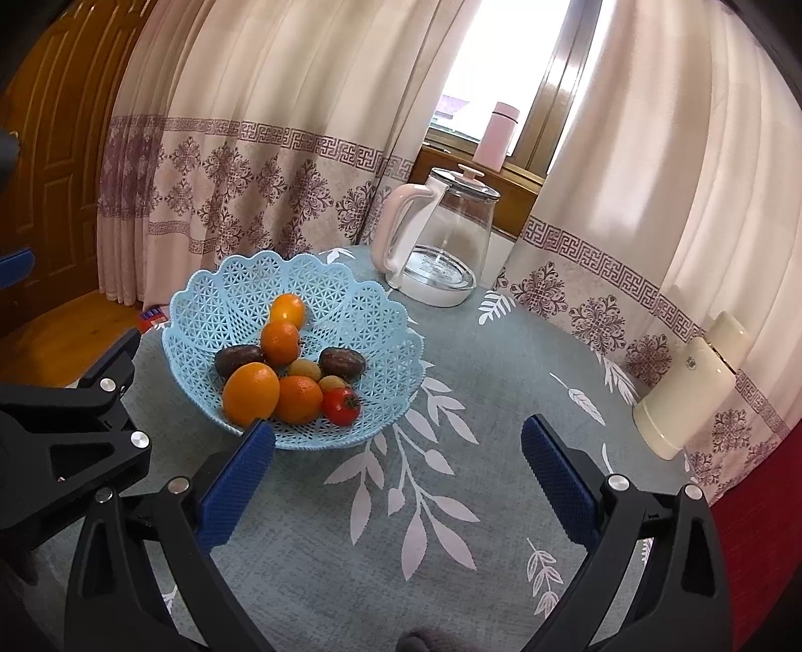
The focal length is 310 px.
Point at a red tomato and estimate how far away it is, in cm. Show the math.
Pixel: (341, 403)
Edge pixels: (341, 387), (341, 426)
Span in pixels = 426 - 387 = 39 px
Physical span ≈ 2.8 cm
Distance from the camera = focal length × physical span / span in pixels = 310 × 2.8 / 39 = 22.3 cm
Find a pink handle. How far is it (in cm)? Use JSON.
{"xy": [399, 200], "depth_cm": 36.0}
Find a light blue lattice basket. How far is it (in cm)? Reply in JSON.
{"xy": [224, 306], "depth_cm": 25.5}
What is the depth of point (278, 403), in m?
0.204
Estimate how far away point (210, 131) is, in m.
0.651
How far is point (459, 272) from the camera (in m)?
0.487
